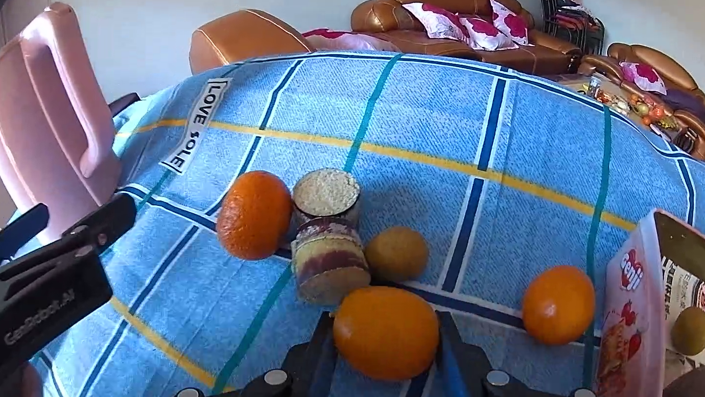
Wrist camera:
Q1. What depth does the camera see the orange @ (386, 330) at? Answer in m.
A1. 0.097 metres

Q2. Please work out how wide the orange @ (386, 330) is. Answer in m.
A2. 0.038 metres

